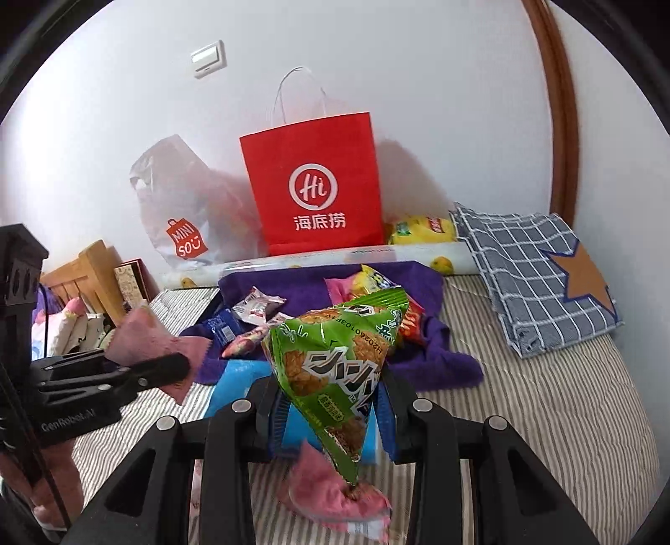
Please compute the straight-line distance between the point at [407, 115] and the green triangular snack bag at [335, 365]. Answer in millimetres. 529mm
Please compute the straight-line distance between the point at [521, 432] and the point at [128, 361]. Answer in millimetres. 346mm
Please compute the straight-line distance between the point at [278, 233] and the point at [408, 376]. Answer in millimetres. 359mm
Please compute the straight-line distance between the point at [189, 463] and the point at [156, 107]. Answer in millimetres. 781mm
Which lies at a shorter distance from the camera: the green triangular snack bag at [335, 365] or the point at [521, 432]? the green triangular snack bag at [335, 365]
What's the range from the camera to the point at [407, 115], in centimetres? 42.0cm
